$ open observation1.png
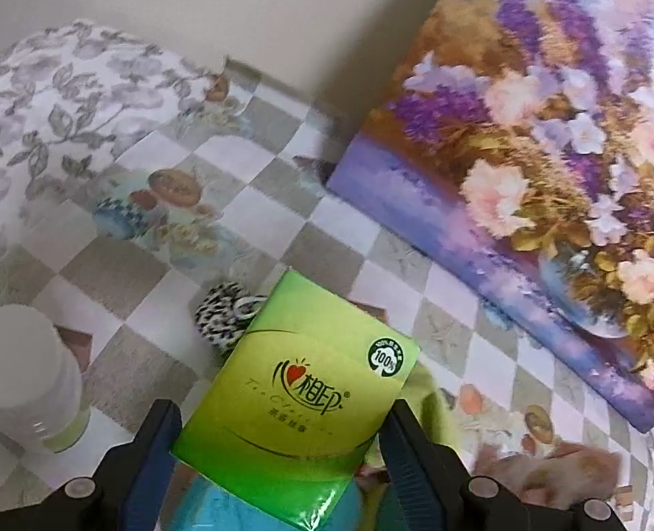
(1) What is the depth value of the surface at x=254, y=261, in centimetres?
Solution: The surface at x=254, y=261 sits 34.6 centimeters from the camera.
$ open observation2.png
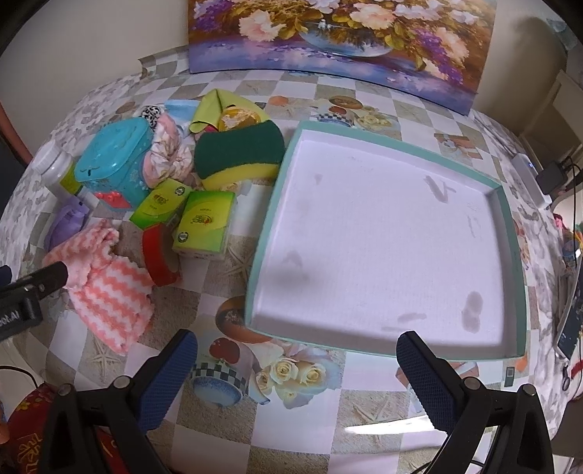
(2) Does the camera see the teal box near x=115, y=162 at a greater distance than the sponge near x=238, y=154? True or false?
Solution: false
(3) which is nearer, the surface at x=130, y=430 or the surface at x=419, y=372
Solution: In the depth comparison of the surface at x=130, y=430 and the surface at x=419, y=372, the closer one is the surface at x=130, y=430.
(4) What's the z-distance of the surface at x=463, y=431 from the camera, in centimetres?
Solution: From where the picture was taken, the surface at x=463, y=431 is about 3.5 centimeters away.
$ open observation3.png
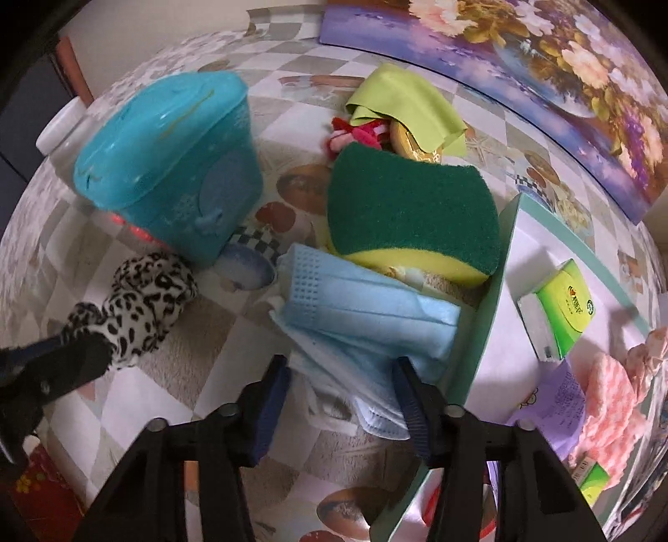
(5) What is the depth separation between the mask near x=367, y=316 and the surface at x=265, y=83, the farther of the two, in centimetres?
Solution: Seen from the camera, the surface at x=265, y=83 lies further off than the mask near x=367, y=316 by about 9.1 centimeters.
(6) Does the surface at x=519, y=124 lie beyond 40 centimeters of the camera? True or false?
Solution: false
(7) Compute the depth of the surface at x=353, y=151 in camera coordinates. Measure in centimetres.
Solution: The camera sees the surface at x=353, y=151 at a depth of 13.3 centimeters.
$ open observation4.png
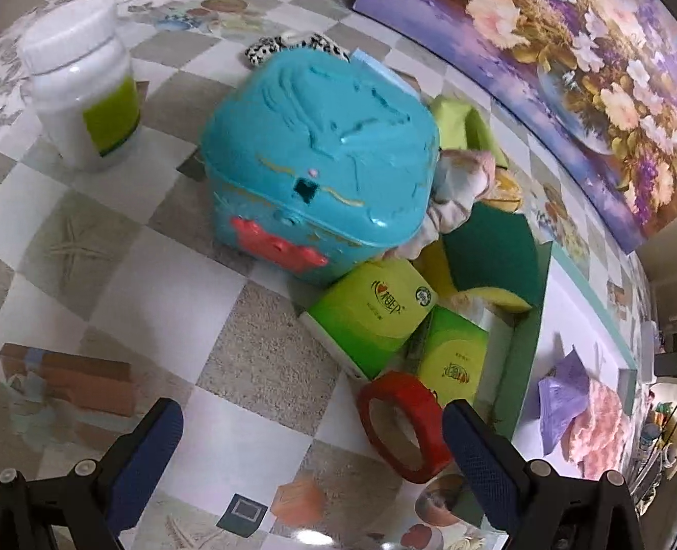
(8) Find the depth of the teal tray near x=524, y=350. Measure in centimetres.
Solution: The teal tray near x=524, y=350 appears at a camera distance of 19.5 centimeters.
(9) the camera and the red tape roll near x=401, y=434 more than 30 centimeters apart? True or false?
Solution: false
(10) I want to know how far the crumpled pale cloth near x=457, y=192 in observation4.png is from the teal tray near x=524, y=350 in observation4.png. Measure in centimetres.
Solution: The Euclidean distance from the crumpled pale cloth near x=457, y=192 in observation4.png to the teal tray near x=524, y=350 in observation4.png measures 13.8 centimeters.
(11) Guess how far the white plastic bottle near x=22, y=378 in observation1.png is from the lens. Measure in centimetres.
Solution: The distance between the lens and the white plastic bottle near x=22, y=378 in observation1.png is 13.4 centimeters.
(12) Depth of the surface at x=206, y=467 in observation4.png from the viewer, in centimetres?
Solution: The surface at x=206, y=467 in observation4.png appears at a camera distance of 12.5 centimeters.
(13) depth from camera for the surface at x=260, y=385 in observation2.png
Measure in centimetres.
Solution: The surface at x=260, y=385 in observation2.png is at a depth of 16.7 centimeters.
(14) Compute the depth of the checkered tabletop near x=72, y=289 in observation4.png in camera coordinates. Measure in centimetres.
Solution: The checkered tabletop near x=72, y=289 in observation4.png appears at a camera distance of 12.4 centimeters.
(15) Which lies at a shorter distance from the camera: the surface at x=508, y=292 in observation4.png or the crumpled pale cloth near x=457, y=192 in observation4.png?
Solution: Comparing the surface at x=508, y=292 in observation4.png with the crumpled pale cloth near x=457, y=192 in observation4.png, the nearer to the camera is the crumpled pale cloth near x=457, y=192 in observation4.png.
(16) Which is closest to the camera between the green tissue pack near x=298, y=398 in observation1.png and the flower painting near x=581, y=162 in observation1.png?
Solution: Looking at the green tissue pack near x=298, y=398 in observation1.png and the flower painting near x=581, y=162 in observation1.png, what sits nearer the lens is the green tissue pack.
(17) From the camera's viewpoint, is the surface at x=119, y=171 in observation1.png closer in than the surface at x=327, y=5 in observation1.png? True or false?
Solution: true
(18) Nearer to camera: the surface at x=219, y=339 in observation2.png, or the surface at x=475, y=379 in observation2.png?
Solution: Looking at the surface at x=219, y=339 in observation2.png and the surface at x=475, y=379 in observation2.png, what sits nearer the lens is the surface at x=475, y=379 in observation2.png.
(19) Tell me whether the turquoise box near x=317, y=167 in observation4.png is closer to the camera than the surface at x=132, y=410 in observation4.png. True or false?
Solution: true
